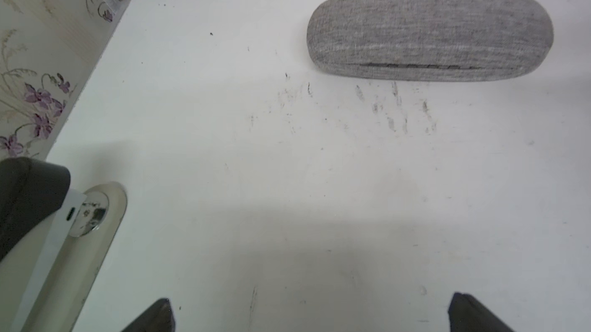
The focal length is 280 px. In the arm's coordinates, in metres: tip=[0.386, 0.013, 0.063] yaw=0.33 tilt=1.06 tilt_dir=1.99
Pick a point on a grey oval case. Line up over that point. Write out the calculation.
Grey oval case: pixel (439, 35)
Going straight down, the gripper lands at: (333, 322)
Error right in the picture: about 0.076 m
Error up in the picture: about 0.143 m
Picture right, in the arm's axes = (cos(yaw), sin(yaw)) = (cos(0.33), sin(0.33)) = (0.946, 0.324)
Picture up, in the arm's axes = (-sin(yaw), cos(yaw)) = (-0.324, 0.946)
Move = error right * picture right + error up * picture up = 0.076 * (0.946, 0.324) + 0.143 * (-0.324, 0.946) = (0.026, 0.160) m
Goal = tip + move = (0.386, 0.013) + (0.026, 0.160) = (0.412, 0.173) m
Distance to move = sqrt(0.026^2 + 0.160^2) = 0.162 m
Already lined up (within 0.02 m)? 0.162 >= 0.02, so no
